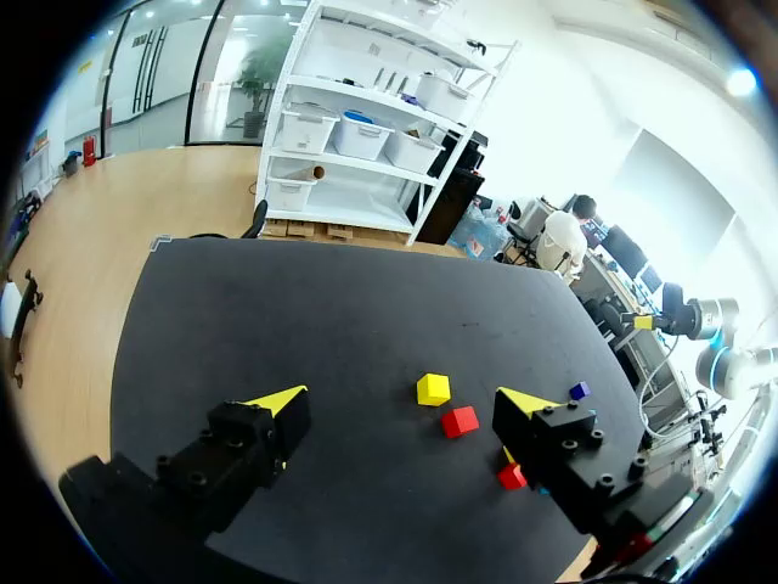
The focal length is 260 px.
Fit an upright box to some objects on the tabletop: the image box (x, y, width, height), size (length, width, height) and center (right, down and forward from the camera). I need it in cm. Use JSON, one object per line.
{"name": "red cube", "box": [442, 406, 37, 32], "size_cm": [3.2, 3.2, 2.9], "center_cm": [8.4, 16.1, 27.7]}
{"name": "yellow cube", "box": [417, 374, 34, 32], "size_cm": [3.3, 3.2, 2.9], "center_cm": [5.1, 12.4, 29.6]}

